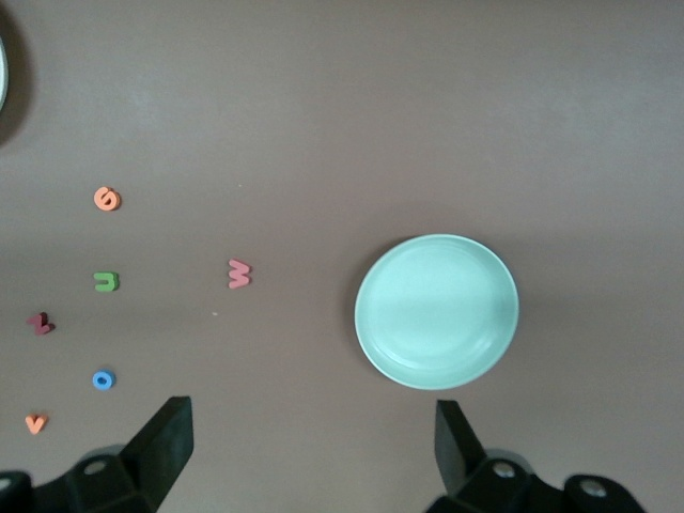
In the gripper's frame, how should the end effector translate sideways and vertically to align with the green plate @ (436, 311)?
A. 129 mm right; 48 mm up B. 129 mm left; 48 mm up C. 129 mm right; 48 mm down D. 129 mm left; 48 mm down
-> C.
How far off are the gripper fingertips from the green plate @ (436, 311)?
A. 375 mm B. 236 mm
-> A.
